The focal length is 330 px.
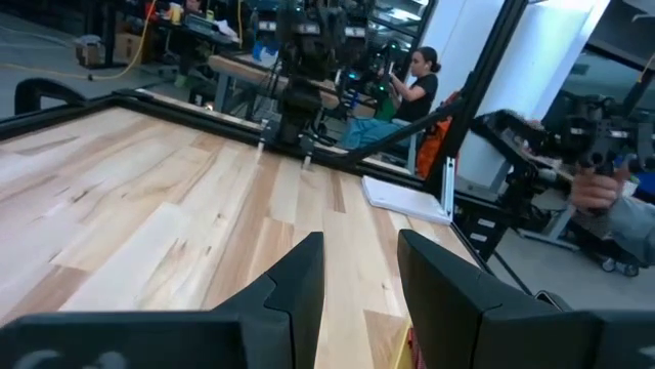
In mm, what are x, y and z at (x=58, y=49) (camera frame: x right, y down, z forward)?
(-3207, -1622, 3864)

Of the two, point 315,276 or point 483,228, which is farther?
point 483,228

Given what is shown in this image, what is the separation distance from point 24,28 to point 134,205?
5605mm

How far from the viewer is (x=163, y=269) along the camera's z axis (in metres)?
0.328

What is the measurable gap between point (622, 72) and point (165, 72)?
6.249 metres

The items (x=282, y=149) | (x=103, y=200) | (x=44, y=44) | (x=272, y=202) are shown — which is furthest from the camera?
(x=44, y=44)

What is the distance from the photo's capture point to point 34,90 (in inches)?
21.89

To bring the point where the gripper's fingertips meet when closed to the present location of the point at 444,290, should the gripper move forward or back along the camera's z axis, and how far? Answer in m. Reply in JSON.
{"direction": "back", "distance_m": 0.038}

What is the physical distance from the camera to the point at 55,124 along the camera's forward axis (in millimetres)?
527

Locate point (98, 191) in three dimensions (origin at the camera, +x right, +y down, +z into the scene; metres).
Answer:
(-0.287, 0.004, 0.406)

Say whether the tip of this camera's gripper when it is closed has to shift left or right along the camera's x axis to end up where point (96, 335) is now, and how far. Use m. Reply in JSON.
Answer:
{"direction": "left", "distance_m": 0.036}

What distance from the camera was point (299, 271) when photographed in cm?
7.5

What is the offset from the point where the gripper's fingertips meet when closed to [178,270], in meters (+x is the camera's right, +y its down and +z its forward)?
(-0.164, 0.064, 0.223)

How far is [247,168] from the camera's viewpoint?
618 millimetres

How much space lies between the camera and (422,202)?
28.73 inches

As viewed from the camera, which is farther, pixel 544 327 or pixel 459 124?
pixel 459 124

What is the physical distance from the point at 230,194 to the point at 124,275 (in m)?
0.221

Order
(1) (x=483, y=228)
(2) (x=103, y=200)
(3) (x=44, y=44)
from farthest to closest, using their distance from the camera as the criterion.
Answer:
1. (3) (x=44, y=44)
2. (1) (x=483, y=228)
3. (2) (x=103, y=200)

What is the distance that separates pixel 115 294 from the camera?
0.283 meters

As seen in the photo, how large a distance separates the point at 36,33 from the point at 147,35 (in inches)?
55.80

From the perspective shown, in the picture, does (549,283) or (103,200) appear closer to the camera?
(103,200)

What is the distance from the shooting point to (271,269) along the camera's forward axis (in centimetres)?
7.7

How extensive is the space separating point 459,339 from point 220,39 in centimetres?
427.1

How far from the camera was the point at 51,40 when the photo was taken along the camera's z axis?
161.90 inches

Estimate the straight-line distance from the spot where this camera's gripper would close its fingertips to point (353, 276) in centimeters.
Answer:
32.5

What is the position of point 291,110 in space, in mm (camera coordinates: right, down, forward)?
(-86, -168, 722)

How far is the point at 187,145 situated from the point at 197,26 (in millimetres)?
3804
